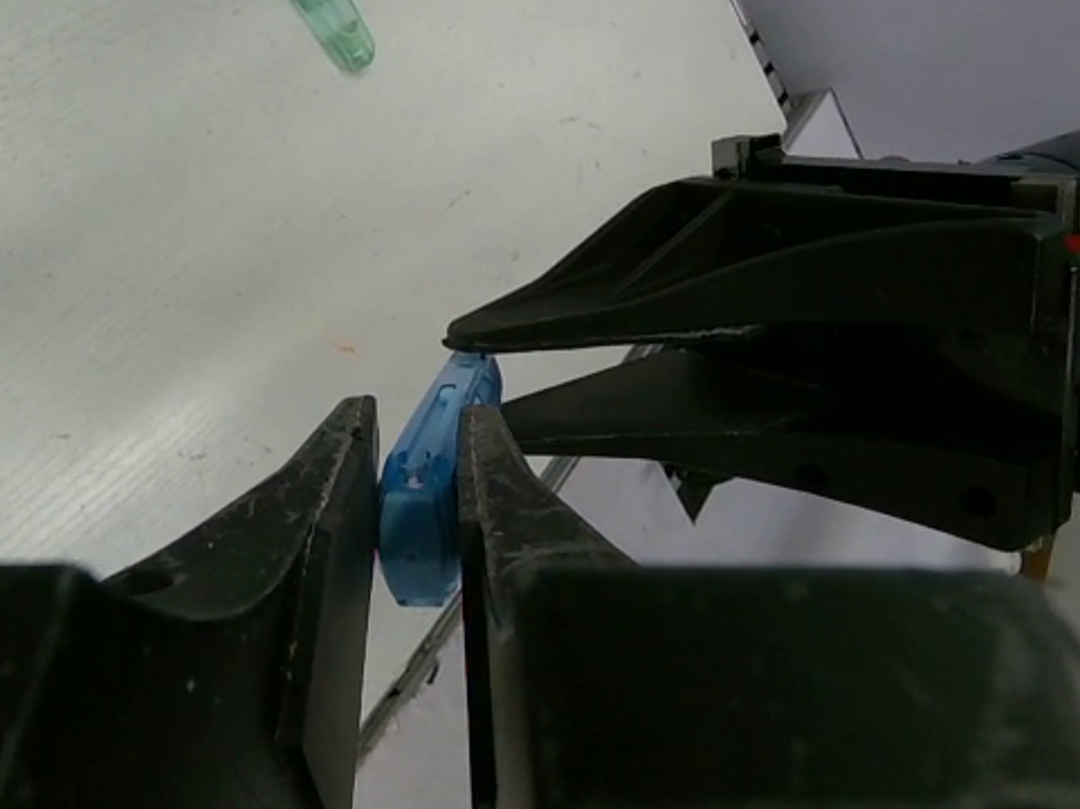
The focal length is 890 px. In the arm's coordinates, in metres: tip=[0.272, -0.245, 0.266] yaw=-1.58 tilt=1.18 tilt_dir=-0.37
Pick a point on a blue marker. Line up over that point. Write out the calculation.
Blue marker: pixel (416, 500)
Where the gripper would land: (403, 423)
Gap right in the picture ≈ -0.007 m
Gap up in the picture ≈ -0.013 m
Picture right, in the arm's axes = (cos(yaw), sin(yaw)) = (cos(-1.58), sin(-1.58)) = (-0.009, -1.000)
Picture up, in the arm's axes = (-sin(yaw), cos(yaw)) = (1.000, -0.009)
Move = gap right · picture right + gap up · picture up = -0.007 · (-0.009, -1.000) + (-0.013) · (1.000, -0.009) = (-0.013, 0.007) m
New position = tip + move = (0.272, -0.245) + (-0.013, 0.007) = (0.259, -0.238) m
Distance to move = √((-0.013)² + 0.007²) = 0.015 m
Lined up before the move (within 0.02 m)? 0.015 < 0.02, so yes
